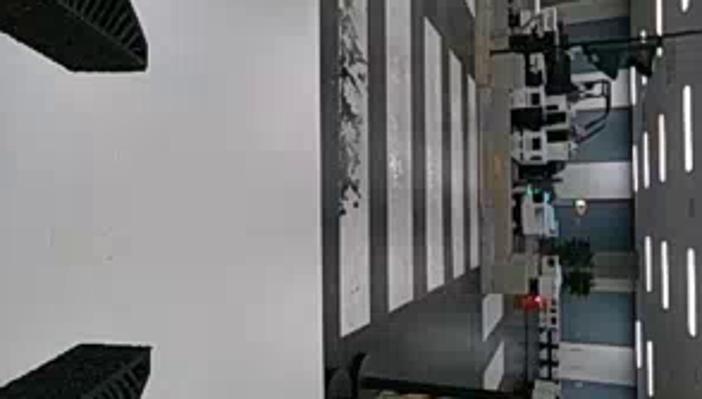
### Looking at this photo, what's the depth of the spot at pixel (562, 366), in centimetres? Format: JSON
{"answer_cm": 1358.3}

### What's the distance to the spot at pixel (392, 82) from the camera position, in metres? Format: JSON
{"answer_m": 3.453}

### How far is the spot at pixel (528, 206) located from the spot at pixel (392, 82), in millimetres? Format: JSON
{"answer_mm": 6198}

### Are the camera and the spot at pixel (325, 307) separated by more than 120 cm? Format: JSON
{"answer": true}

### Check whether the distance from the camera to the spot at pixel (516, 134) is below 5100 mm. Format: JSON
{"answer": false}

